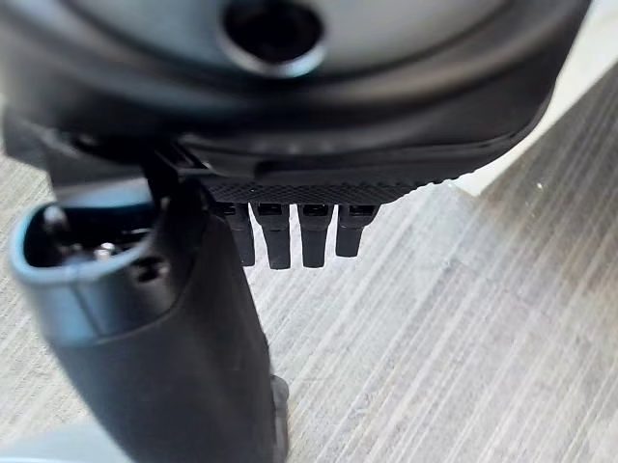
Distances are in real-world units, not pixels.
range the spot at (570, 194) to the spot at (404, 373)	48.9 centimetres
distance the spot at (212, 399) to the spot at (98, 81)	6.4 centimetres
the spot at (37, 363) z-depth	51.3 centimetres
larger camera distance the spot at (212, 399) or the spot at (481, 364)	the spot at (481, 364)
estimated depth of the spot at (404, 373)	52.7 centimetres
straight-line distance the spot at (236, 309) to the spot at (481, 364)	61.1 centimetres
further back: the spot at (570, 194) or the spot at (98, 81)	the spot at (570, 194)
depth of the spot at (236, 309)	7.0 centimetres
